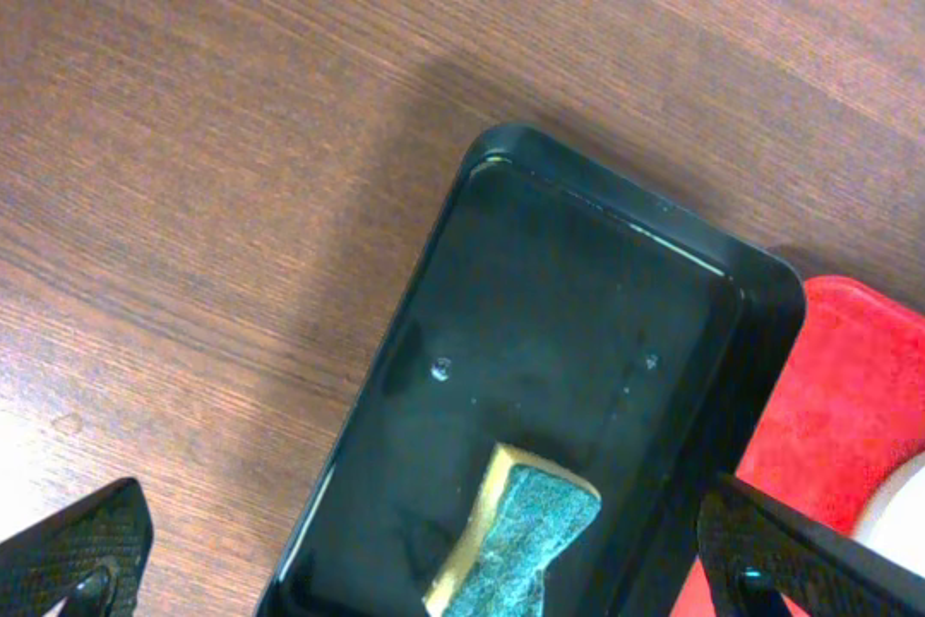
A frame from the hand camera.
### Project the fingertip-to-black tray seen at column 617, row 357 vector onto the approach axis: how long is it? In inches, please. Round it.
The gripper's remaining advance to be level with the black tray is 7 inches.

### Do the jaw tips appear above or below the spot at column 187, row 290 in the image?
In the image, the jaw tips are below the spot at column 187, row 290.

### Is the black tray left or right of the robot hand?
The black tray is positioned to the gripper's right.

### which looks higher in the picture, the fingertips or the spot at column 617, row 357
The spot at column 617, row 357 is higher in the picture.

